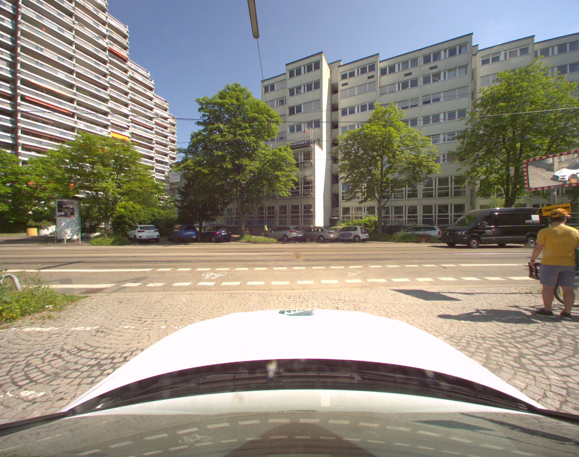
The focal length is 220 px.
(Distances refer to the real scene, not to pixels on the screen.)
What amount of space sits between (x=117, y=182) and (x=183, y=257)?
19.1 m

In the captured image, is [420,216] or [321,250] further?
[420,216]

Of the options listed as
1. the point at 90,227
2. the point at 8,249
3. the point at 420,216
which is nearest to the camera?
the point at 8,249

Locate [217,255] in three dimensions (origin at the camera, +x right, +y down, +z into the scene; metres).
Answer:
(-3.89, 1.43, 10.98)

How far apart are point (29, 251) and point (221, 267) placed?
1471cm

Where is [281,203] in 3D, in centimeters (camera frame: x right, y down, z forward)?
(-159, -326, 2956)

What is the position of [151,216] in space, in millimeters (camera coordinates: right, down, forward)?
(-18139, -1371, 27684)

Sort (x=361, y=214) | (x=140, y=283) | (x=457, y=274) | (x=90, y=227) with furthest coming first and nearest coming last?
1. (x=361, y=214)
2. (x=90, y=227)
3. (x=457, y=274)
4. (x=140, y=283)

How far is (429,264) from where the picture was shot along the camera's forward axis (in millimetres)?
8452

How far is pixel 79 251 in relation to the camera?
13144 mm

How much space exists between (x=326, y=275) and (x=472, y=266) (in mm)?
5608

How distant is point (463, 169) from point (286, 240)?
84.8 ft

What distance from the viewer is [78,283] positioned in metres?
6.38

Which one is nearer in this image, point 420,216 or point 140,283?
point 140,283

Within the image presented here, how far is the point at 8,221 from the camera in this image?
117 feet

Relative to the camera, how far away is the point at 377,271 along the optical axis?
24.1ft

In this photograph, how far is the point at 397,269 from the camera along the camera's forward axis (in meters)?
7.74

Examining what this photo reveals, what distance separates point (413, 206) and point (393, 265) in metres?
28.5

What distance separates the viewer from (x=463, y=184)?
28.4m

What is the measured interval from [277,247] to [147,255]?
743 cm

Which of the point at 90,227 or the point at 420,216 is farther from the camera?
the point at 420,216

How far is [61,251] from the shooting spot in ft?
43.5

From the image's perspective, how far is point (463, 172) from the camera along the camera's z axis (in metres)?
28.2
